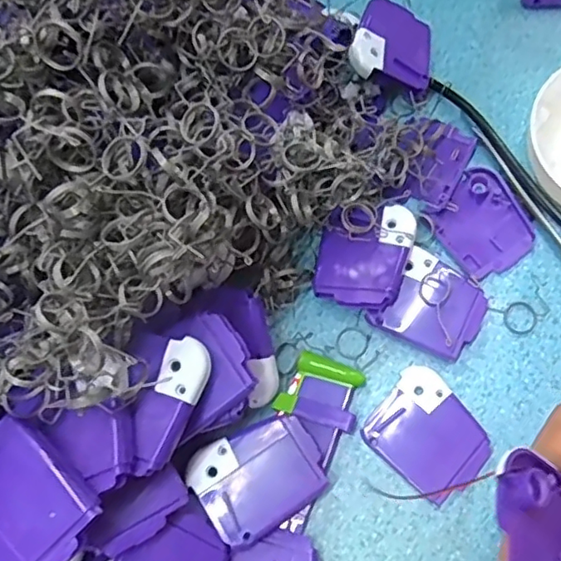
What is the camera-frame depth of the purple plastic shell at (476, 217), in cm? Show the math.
Edges: (464, 172), (527, 254)
True size across the line of sight ≈ 6.1 cm
Size in pixels = √((527 − 464)² + (254 − 172)²) = 103 px
Focal length ≈ 590 px
Distance from the camera = focal length × true size / size in pixels = 590 × 6.1 / 103 = 34.9 cm
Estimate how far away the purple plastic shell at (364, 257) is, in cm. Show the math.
Edges: (385, 207), (385, 306)
True size across the line of sight ≈ 5.5 cm
Size in pixels = 306 − 207 = 99 px
Distance from the camera = focal length × true size / size in pixels = 590 × 5.5 / 99 = 32.8 cm
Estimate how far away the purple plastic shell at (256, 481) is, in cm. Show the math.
Edges: (204, 510), (313, 439)
True size across the line of sight ≈ 6.7 cm
Size in pixels = √((313 − 204)² + (510 − 439)²) = 130 px
Distance from the camera = focal length × true size / size in pixels = 590 × 6.7 / 130 = 30.4 cm
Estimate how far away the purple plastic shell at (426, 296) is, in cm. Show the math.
Edges: (400, 286), (477, 335)
True size across the line of sight ≈ 5.2 cm
Size in pixels = √((477 − 400)² + (335 − 286)²) = 91 px
Distance from the camera = focal length × true size / size in pixels = 590 × 5.2 / 91 = 33.7 cm
